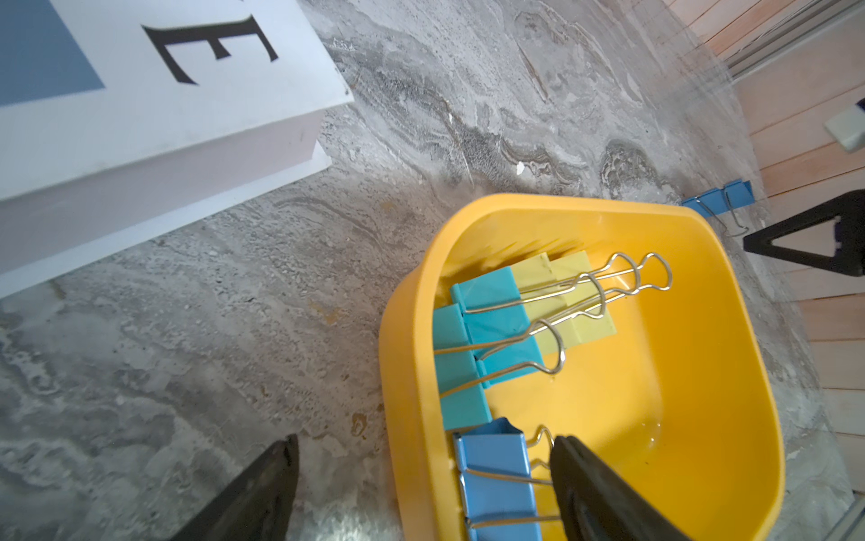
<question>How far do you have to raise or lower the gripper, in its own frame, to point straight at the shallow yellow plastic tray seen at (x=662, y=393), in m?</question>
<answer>Go 0.088m down.</answer>
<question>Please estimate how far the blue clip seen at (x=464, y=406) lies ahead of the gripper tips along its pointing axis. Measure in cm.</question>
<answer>It's 3.0cm.</answer>
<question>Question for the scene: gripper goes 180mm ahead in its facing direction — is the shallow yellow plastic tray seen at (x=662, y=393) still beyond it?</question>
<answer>no</answer>
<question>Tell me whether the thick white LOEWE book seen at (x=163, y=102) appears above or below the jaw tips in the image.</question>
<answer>In the image, the thick white LOEWE book seen at (x=163, y=102) is above the jaw tips.</answer>
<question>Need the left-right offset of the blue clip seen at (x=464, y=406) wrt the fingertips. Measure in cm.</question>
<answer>About 1.6cm right.</answer>
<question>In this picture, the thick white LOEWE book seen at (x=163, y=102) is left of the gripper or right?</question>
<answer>Left, no doubt.</answer>
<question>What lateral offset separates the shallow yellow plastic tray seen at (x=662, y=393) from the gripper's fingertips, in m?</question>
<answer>It comes to 0.175m right.</answer>
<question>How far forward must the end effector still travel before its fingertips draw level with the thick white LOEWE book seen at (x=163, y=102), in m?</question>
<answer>0.030m along the approach axis.</answer>
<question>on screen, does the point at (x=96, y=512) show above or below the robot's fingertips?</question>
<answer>In the picture, the point at (x=96, y=512) is below the robot's fingertips.</answer>
